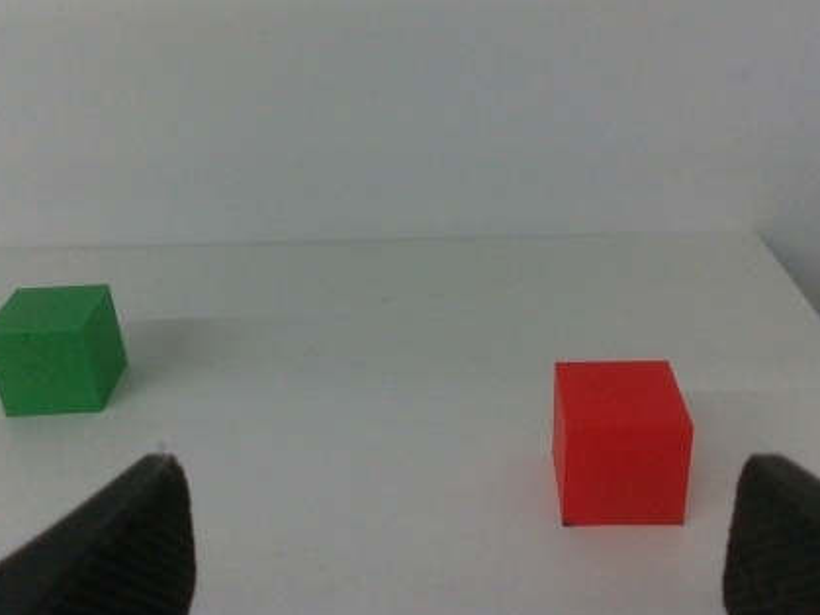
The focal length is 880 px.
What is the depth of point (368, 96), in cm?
59.6
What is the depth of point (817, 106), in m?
0.60
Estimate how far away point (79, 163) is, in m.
0.62
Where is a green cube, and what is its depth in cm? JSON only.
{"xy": [51, 349], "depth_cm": 44.9}
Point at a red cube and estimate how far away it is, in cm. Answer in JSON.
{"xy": [621, 441], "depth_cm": 35.0}
